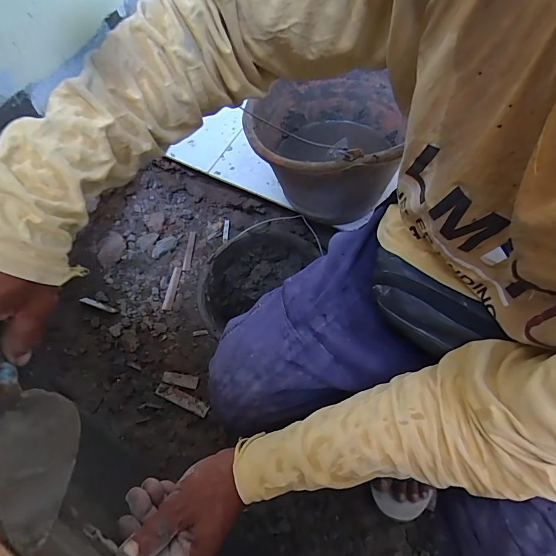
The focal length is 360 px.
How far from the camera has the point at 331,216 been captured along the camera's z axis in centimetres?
65.4

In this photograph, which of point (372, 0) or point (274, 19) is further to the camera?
point (274, 19)

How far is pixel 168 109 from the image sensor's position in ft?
0.923

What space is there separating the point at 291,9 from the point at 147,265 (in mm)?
708

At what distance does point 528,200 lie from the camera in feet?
0.718

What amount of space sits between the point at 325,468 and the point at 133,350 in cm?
55.9

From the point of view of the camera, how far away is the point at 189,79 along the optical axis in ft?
0.923

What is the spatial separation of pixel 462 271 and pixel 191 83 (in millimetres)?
289

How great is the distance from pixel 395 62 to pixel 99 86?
0.211 metres

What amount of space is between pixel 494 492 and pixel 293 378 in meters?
0.209

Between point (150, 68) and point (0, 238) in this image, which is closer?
point (0, 238)

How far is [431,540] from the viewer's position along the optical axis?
619mm

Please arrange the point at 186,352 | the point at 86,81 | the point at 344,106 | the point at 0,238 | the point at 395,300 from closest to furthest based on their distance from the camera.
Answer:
the point at 0,238 → the point at 86,81 → the point at 395,300 → the point at 344,106 → the point at 186,352

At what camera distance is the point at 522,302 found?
0.297 meters

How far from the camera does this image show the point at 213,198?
877mm

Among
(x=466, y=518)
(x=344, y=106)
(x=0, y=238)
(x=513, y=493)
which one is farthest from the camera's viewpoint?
(x=344, y=106)

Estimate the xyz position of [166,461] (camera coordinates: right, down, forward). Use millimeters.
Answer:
(-206, 338, 659)

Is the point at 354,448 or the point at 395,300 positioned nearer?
the point at 354,448

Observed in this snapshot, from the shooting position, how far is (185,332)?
2.590 ft

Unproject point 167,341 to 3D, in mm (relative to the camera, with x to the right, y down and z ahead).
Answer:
(-241, 137, 779)

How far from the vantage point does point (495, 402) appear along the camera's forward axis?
27.7cm

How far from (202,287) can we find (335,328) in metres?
0.313

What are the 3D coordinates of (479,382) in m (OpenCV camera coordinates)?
(0.166, 0.087, 0.296)
